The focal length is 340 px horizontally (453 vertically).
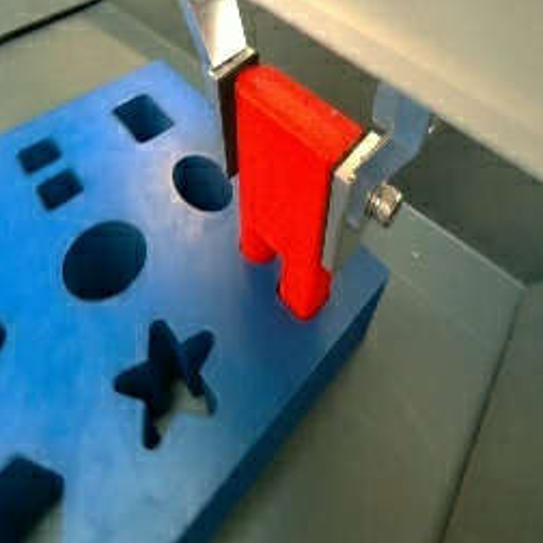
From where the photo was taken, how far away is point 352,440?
0.196 m

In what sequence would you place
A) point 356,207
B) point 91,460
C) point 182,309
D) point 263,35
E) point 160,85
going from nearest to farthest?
point 356,207 → point 91,460 → point 182,309 → point 160,85 → point 263,35

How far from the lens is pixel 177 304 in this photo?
0.163 meters

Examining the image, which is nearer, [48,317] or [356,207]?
[356,207]

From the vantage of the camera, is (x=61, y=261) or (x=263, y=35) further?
(x=263, y=35)

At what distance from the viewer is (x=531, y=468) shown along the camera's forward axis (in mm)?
165

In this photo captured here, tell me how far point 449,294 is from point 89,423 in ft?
0.779

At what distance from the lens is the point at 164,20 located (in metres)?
0.392

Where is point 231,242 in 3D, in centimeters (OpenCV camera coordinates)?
(-2.2, -1.2, 18.2)

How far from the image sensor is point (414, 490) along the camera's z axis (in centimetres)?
18.5

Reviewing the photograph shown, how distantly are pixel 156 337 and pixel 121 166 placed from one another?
3.53 inches

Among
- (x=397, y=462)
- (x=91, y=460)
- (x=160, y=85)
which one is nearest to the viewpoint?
(x=91, y=460)

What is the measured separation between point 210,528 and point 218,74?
0.146m

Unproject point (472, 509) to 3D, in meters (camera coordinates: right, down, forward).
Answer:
(0.101, 0.090, 0.169)

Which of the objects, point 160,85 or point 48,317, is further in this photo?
point 160,85

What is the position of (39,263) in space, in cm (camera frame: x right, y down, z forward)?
(-12.0, -0.3, 17.2)

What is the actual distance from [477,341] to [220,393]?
18.5 cm

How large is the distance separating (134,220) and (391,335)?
173 mm

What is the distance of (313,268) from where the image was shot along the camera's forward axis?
0.463ft

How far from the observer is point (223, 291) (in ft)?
0.551

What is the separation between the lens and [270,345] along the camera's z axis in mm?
157

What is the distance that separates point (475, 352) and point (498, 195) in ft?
0.295

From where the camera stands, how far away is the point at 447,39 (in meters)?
0.068
